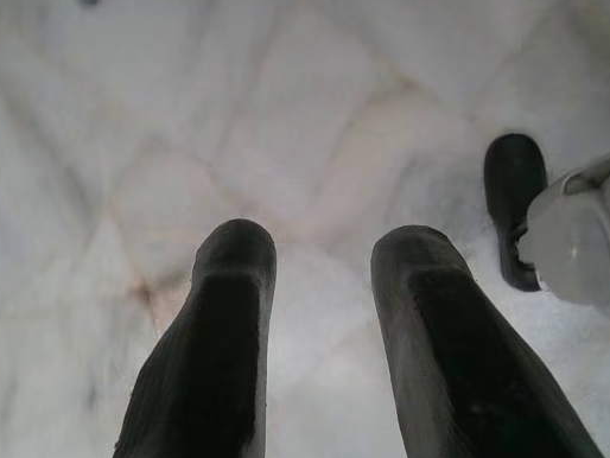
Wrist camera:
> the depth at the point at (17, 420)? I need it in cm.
about 81.3 cm
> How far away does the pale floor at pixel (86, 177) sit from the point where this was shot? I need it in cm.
about 70.3 cm
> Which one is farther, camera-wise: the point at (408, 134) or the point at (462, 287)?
the point at (408, 134)
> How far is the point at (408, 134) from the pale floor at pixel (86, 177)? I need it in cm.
about 47.4 cm
